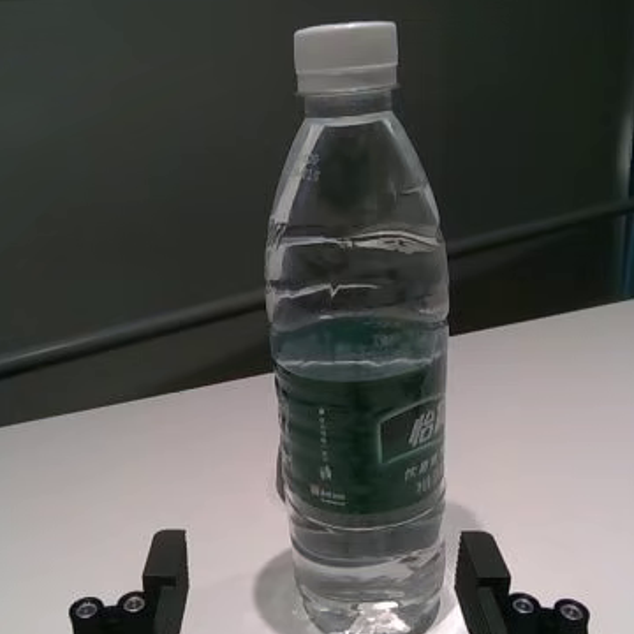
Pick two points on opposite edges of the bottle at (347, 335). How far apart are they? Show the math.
Actual span: about 6.0 cm
Edges: (270, 335), (446, 335)
Span in pixels = 446 - 270 = 176 px
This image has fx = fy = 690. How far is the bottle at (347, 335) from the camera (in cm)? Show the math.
Depth = focal length * actual span / span in pixels = 690 * 6.0 / 176 = 23.5 cm
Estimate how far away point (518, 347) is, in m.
0.52
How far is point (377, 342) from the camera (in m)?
0.22
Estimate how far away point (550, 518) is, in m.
0.33
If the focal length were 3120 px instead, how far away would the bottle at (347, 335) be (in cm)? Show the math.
Depth = focal length * actual span / span in pixels = 3120 * 6.0 / 176 = 106.4 cm
